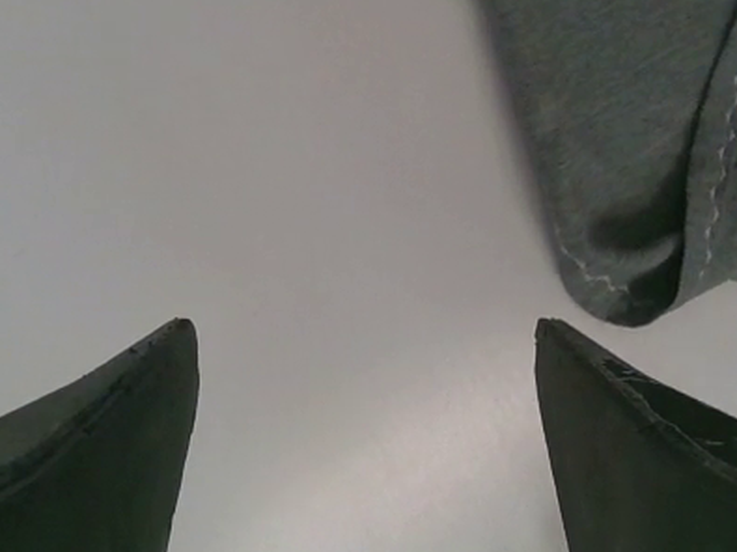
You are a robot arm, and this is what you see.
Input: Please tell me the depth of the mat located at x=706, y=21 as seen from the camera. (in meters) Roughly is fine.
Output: Roughly 0.39 m from the viewpoint.
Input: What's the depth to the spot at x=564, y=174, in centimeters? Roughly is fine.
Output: Around 37 cm.
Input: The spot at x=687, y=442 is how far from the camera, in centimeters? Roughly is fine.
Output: The depth is 8 cm.
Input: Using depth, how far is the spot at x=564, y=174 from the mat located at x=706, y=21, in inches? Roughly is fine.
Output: I'd say 5 in.
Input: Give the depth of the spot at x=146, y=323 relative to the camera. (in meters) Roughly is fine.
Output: Roughly 0.31 m.
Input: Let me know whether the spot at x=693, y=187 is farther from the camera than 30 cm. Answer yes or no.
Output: Yes.
